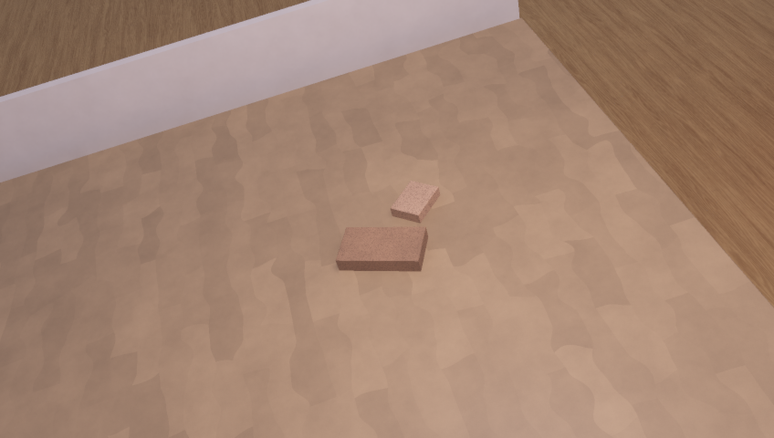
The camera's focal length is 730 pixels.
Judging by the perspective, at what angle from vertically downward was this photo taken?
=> 48°
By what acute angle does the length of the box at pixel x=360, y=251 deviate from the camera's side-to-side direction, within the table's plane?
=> 11°
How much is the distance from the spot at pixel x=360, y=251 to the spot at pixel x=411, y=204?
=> 10.4 cm
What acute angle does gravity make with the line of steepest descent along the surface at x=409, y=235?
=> 90°
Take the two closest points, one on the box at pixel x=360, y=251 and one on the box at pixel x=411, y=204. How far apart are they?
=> 2.6 cm
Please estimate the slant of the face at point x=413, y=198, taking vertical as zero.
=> 90°
